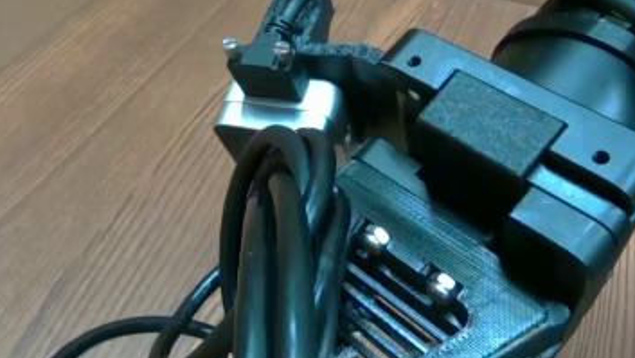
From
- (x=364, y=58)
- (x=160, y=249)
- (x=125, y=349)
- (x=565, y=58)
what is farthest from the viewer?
(x=160, y=249)

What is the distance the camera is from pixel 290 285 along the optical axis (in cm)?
8.4

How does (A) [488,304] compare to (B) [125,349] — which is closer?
(A) [488,304]

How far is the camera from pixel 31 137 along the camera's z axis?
0.601 m

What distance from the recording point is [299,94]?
18.4cm

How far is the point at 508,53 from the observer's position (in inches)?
6.60

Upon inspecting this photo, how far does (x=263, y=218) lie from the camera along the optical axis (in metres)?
0.096

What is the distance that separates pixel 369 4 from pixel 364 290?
0.704 m

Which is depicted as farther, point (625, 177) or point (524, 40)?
point (524, 40)

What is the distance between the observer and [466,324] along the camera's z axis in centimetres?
13.1

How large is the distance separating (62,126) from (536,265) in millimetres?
589

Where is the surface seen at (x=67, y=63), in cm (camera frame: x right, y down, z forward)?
(-30.1, -13.8, 69.0)

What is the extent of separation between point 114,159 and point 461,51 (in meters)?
0.507

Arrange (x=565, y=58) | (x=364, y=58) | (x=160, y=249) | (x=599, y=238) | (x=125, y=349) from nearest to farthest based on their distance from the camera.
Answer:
1. (x=599, y=238)
2. (x=565, y=58)
3. (x=364, y=58)
4. (x=125, y=349)
5. (x=160, y=249)

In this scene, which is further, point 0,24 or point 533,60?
point 0,24

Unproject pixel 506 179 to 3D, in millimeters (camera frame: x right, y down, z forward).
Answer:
(38, 0, 122)

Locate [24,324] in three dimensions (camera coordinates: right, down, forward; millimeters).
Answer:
(-236, 117, 450)

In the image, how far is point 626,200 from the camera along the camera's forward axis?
0.376 ft

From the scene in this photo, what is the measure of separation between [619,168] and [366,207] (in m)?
0.058

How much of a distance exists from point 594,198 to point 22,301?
468 mm

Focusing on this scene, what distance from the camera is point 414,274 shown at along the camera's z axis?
140mm

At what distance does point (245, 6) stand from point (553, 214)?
2.385 feet

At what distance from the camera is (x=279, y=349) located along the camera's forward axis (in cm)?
7.9
